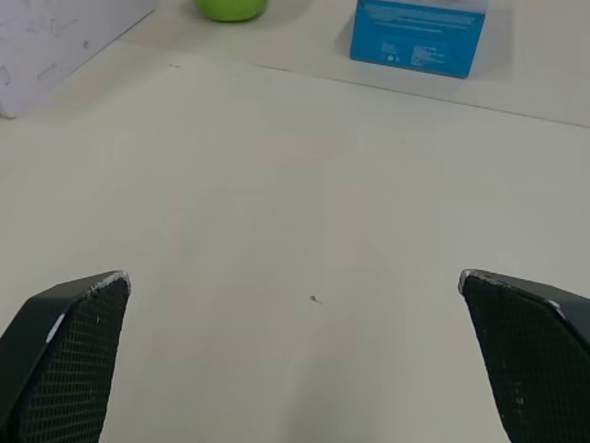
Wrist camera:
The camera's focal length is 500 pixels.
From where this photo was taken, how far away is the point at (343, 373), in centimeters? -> 18.8 cm.
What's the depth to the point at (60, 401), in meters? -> 0.066 m.
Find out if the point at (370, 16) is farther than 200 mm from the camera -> Yes.
